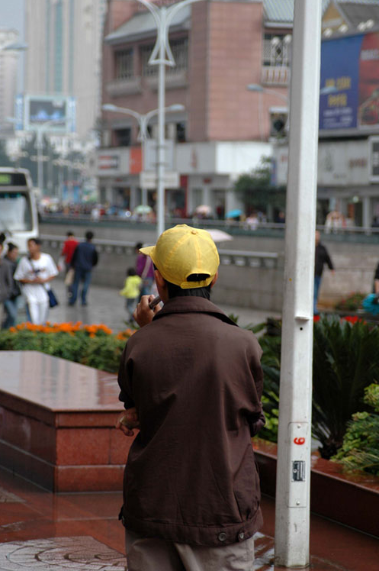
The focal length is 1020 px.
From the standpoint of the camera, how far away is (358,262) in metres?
24.8

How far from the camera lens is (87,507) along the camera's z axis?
20.8 feet

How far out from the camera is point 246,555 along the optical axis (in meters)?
3.01

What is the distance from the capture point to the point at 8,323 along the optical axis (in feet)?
55.5

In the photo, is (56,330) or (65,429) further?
(56,330)

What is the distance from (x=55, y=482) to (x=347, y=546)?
212 cm

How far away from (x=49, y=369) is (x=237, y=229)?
27.5m

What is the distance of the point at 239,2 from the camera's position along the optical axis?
6792 cm

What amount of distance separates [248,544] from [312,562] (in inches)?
87.9

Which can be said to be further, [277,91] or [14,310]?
[277,91]

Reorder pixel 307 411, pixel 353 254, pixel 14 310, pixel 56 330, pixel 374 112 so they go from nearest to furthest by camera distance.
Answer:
pixel 307 411 → pixel 56 330 → pixel 14 310 → pixel 353 254 → pixel 374 112

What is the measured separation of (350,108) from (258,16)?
1716 cm

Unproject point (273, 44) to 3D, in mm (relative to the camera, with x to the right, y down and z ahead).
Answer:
(5630, -16149, 68687)

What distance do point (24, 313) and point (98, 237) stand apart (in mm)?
16807

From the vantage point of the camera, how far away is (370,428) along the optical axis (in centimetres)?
592

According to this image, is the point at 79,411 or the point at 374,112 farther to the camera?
the point at 374,112

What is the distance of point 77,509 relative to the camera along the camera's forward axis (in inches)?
246

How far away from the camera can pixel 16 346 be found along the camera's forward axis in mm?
11673

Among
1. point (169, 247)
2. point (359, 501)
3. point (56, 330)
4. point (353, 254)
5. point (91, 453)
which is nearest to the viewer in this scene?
point (169, 247)

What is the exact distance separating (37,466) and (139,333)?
4037 millimetres

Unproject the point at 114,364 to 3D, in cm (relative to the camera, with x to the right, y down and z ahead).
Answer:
(-72, 75, 972)

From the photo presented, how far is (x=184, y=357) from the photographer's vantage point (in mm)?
3002

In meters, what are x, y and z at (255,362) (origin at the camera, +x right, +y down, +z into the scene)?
(0.20, 0.23, 3.06)
